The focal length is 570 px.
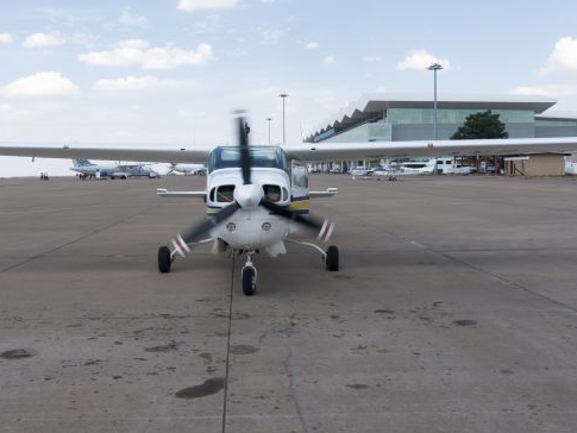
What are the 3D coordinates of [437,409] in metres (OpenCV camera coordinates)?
(1.09, 1.42, 4.36)

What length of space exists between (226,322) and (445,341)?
244 cm

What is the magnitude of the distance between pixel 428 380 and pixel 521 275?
18.2ft

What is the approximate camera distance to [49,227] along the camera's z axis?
18.1 metres

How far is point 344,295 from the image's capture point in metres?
8.33

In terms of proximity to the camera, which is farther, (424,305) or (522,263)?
(522,263)

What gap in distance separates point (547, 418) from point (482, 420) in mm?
474

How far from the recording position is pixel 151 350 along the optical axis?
5.71 metres

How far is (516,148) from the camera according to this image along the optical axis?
12.8 metres

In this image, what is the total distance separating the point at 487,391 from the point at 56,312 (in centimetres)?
522

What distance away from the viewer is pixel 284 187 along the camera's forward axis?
27.2 ft

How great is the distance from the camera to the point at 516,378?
5.04m

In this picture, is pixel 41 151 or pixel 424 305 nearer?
pixel 424 305

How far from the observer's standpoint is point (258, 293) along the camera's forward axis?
8443mm

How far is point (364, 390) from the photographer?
4.72 meters

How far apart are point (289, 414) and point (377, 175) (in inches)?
2573

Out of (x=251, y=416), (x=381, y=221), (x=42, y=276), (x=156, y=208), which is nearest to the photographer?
(x=251, y=416)

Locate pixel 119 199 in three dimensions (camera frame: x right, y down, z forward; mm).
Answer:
(-10301, -1045, 34368)

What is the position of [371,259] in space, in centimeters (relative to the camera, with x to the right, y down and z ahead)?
(165, 86, 1162)

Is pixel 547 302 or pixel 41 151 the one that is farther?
pixel 41 151

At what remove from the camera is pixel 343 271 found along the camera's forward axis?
10.3 metres

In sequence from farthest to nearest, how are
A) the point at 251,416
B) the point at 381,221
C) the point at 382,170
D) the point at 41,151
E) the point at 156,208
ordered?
the point at 382,170, the point at 156,208, the point at 381,221, the point at 41,151, the point at 251,416

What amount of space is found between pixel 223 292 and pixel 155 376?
3577 millimetres
